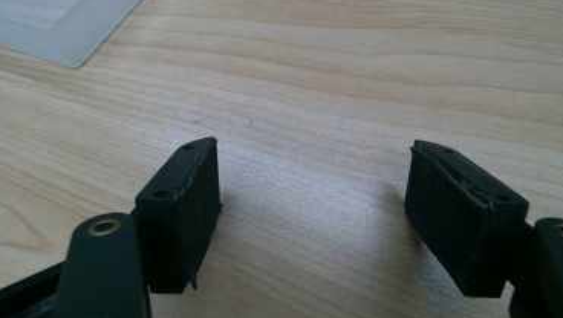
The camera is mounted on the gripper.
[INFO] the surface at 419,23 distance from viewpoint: 145 mm.
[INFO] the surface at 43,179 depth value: 111 mm.
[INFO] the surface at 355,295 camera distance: 93 mm.
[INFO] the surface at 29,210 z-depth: 106 mm.
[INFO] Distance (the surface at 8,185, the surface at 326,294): 108 mm.
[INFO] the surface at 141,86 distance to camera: 129 mm.
